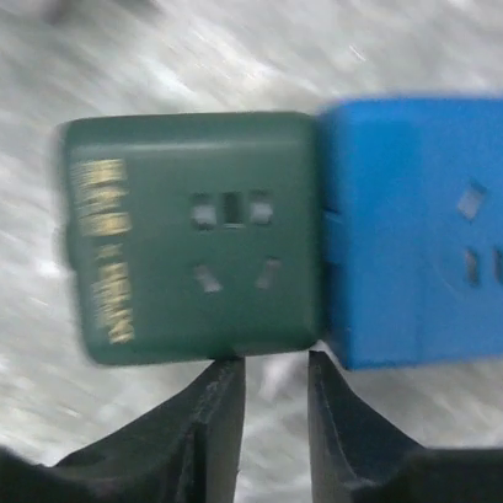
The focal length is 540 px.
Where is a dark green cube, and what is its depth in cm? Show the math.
Position in the image: (192, 203)
Edge pixels: (67, 244), (319, 228)
Size in pixels = √((319 - 67)² + (244 - 228)²) = 253 px
True size ≈ 5.3 cm
Depth = focal length · true size / size in pixels = 540 · 5.3 / 253 = 11.3 cm
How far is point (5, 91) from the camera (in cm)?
16.5
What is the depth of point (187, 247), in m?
0.114
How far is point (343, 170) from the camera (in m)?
0.106
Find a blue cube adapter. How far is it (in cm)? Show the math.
Position in the image: (460, 175)
Edge pixels: (461, 97), (470, 358)
Size in pixels = √((470 - 461)² + (358 - 97)²) = 261 px
True size ≈ 5.4 cm
Depth = focal length · true size / size in pixels = 540 · 5.4 / 261 = 11.2 cm
